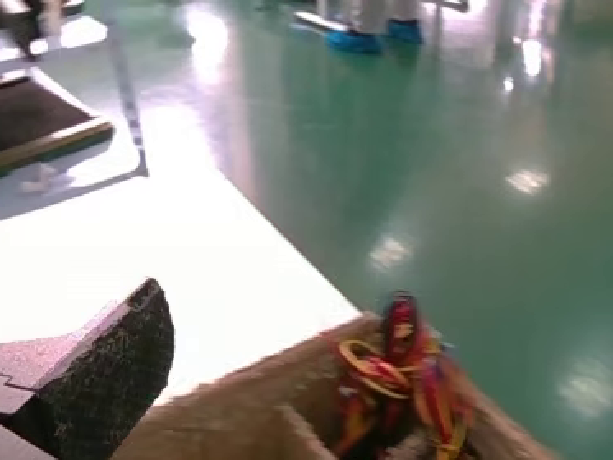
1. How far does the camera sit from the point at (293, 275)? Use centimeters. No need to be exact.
103
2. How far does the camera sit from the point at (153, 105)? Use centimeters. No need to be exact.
328
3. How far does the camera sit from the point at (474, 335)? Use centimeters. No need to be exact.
187
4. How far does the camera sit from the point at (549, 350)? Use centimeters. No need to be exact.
180
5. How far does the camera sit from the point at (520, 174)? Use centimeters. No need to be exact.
256
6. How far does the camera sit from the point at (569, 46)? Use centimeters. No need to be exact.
359
